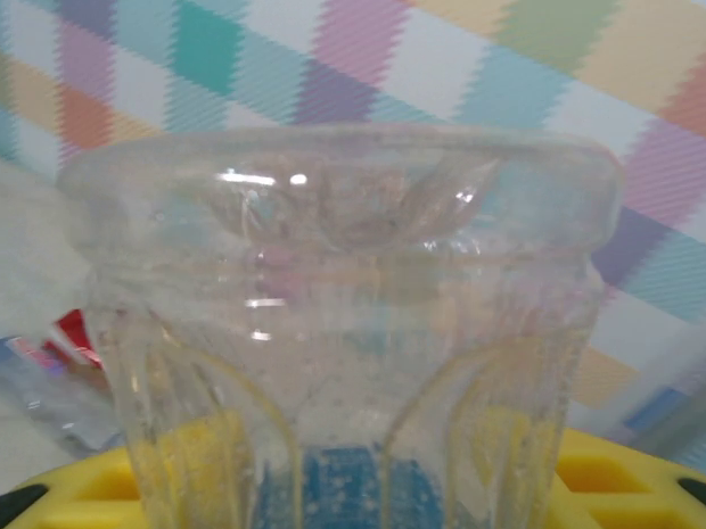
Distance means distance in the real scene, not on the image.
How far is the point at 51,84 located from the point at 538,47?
64.8cm

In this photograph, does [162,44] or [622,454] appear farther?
[162,44]

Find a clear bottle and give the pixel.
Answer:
(343, 275)

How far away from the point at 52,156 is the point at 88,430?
47.7 cm

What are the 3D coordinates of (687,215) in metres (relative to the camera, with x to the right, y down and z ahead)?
(0.346, -0.051, 0.462)

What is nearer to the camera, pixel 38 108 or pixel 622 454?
pixel 622 454

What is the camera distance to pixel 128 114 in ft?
2.028

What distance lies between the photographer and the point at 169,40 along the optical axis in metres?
0.547

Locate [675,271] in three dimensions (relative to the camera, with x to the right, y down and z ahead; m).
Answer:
(0.356, 0.007, 0.492)

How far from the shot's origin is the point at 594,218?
0.489 meters

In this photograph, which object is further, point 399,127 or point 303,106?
point 303,106

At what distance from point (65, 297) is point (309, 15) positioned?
447mm

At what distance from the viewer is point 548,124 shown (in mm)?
461

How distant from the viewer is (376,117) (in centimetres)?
51.2

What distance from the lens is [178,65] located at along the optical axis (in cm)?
55.9

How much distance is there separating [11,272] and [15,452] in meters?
0.249

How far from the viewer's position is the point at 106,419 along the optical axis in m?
0.458

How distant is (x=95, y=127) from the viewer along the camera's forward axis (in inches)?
25.52
